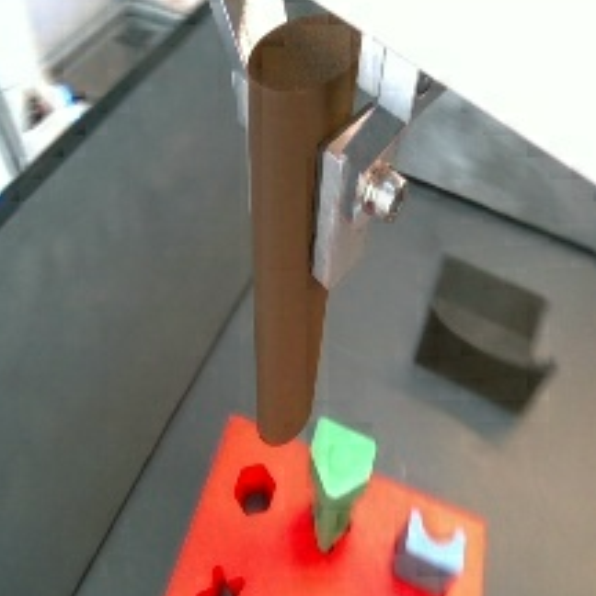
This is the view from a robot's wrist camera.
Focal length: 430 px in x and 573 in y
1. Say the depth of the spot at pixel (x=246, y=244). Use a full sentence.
In this image, the depth of the spot at pixel (x=246, y=244) is roughly 54.1 centimetres.
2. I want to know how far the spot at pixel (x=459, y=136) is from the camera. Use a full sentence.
The range from the camera to the spot at pixel (x=459, y=136) is 61.4 centimetres.
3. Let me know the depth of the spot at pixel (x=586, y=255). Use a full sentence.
The photo places the spot at pixel (x=586, y=255) at a depth of 58.0 centimetres.
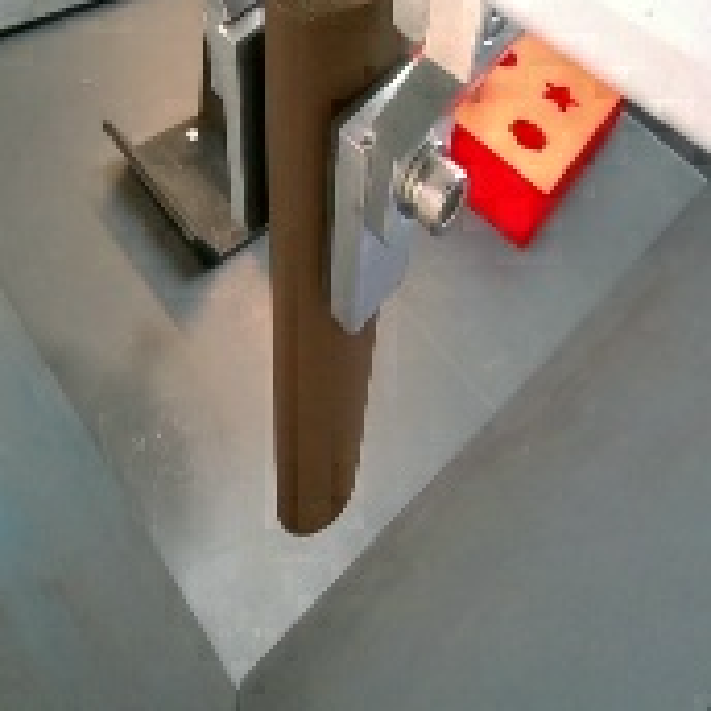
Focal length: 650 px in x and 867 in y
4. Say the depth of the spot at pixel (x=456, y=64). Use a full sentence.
In this image, the depth of the spot at pixel (x=456, y=64) is roughly 10.3 centimetres.
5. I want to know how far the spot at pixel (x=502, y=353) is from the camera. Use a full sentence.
The range from the camera to the spot at pixel (x=502, y=353) is 52.6 centimetres.
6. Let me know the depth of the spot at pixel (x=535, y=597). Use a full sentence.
The photo places the spot at pixel (x=535, y=597) at a depth of 31.0 centimetres.
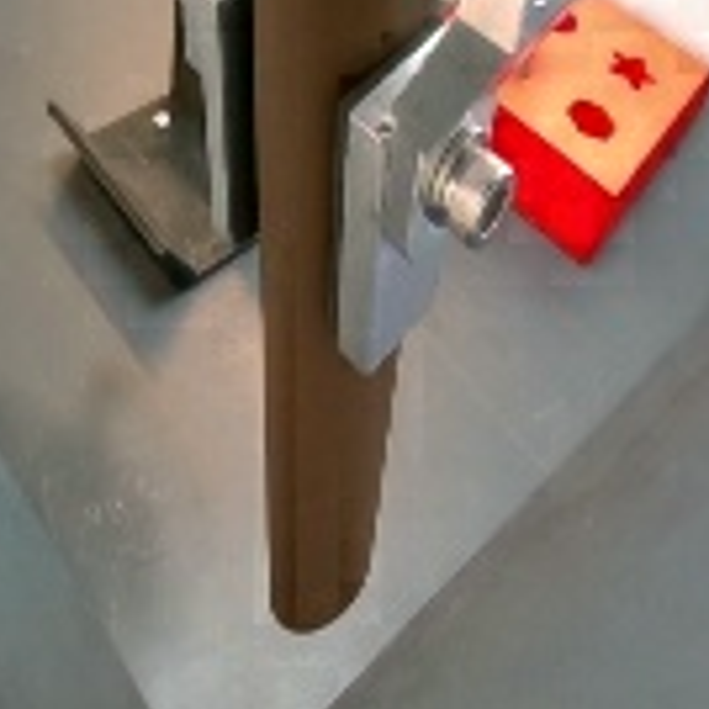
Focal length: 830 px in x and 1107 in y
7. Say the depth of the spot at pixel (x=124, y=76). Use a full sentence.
In this image, the depth of the spot at pixel (x=124, y=76) is roughly 59.5 centimetres.
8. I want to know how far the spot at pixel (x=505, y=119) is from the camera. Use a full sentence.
The range from the camera to the spot at pixel (x=505, y=119) is 58.7 centimetres.
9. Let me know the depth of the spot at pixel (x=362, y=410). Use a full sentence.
The photo places the spot at pixel (x=362, y=410) at a depth of 17.7 centimetres.
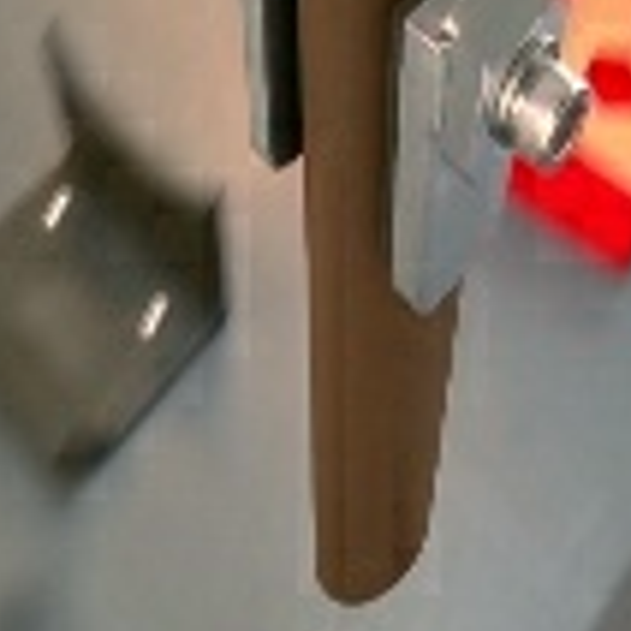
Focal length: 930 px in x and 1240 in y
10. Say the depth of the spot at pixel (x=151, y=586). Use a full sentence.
In this image, the depth of the spot at pixel (x=151, y=586) is roughly 41.7 centimetres.
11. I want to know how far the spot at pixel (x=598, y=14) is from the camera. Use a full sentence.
The range from the camera to the spot at pixel (x=598, y=14) is 50.7 centimetres.
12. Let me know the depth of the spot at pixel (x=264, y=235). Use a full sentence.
The photo places the spot at pixel (x=264, y=235) at a depth of 50.2 centimetres.
